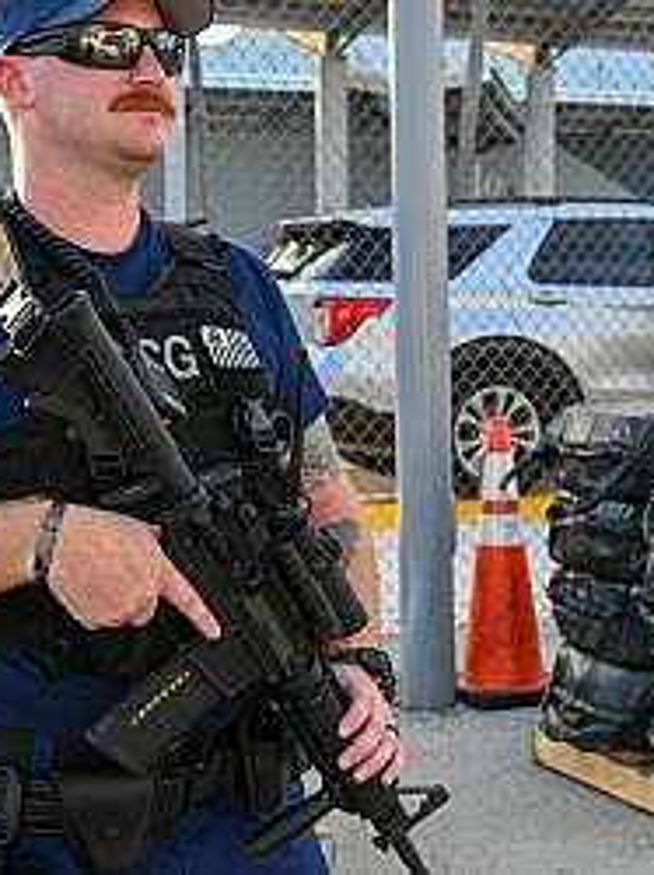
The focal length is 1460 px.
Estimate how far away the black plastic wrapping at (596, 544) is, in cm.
434.4
